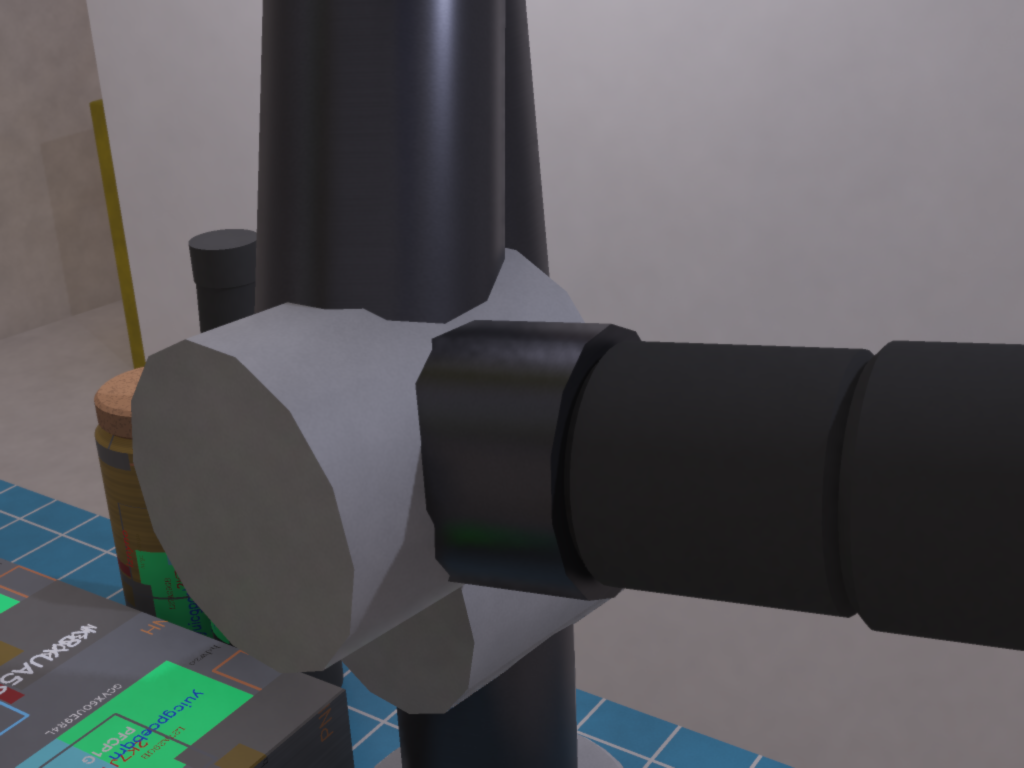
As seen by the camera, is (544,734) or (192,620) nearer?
(544,734)

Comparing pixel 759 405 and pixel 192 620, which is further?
pixel 192 620

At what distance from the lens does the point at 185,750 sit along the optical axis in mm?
535

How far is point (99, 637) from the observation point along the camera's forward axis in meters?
0.611

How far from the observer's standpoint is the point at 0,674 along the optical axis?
1.929ft

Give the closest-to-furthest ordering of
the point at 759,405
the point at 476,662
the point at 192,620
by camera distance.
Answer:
1. the point at 759,405
2. the point at 476,662
3. the point at 192,620

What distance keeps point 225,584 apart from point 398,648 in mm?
116

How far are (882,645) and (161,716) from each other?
1.450 ft

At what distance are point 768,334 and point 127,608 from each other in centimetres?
38.1

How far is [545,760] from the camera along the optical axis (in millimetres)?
488

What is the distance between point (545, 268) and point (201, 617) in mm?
321

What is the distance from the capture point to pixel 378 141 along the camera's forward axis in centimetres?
34.0

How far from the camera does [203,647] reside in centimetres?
60.0

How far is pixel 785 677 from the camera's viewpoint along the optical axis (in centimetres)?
85.0

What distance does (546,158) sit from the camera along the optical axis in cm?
81.1

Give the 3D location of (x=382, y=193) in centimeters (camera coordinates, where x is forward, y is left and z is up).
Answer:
(33.8, 3.3, 4.8)

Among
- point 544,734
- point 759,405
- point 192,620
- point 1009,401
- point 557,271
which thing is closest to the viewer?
point 1009,401

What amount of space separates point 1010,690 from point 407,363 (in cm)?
56.6

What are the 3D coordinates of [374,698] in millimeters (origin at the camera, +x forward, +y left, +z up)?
(652, 67, -153)

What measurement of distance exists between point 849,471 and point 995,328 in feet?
1.513

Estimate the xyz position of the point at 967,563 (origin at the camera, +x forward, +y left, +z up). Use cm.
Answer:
(26.1, -8.9, -3.5)

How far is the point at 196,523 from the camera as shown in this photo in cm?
34.7
